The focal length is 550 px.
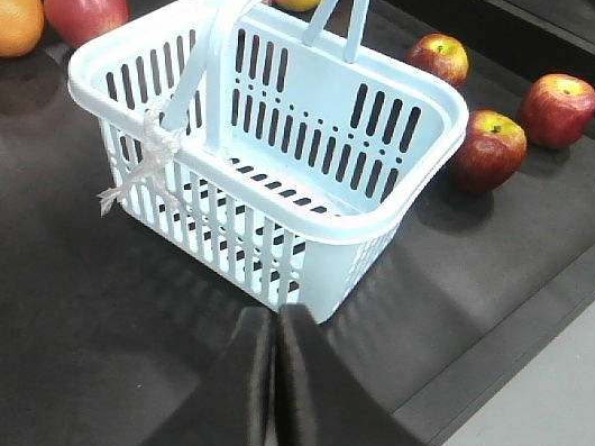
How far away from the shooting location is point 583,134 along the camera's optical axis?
62.5cm

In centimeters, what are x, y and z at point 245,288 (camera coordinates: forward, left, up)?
(43.9, 4.2, -5.2)

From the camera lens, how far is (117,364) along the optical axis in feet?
1.330

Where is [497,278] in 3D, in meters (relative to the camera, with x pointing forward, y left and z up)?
(0.505, -0.176, -0.049)

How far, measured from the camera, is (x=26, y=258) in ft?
1.501

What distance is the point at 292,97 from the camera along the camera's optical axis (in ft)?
1.665

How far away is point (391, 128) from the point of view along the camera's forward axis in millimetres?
489

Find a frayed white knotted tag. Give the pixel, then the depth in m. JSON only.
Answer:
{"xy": [142, 172], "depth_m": 0.349}

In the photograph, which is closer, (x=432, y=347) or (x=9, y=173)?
(x=432, y=347)

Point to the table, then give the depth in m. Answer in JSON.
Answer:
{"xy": [39, 328], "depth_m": 0.416}

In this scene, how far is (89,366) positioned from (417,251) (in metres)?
0.295

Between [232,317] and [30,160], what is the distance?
27.1 centimetres

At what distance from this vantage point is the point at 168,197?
40.9 centimetres

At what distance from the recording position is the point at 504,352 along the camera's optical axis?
14.76 inches

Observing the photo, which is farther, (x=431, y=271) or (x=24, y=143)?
(x=24, y=143)

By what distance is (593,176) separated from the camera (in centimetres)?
62.1

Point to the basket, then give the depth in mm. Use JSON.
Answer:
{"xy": [264, 172], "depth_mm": 559}

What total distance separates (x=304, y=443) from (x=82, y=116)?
1.939ft

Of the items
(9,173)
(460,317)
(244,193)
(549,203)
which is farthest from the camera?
(549,203)

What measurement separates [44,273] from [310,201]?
24.4cm
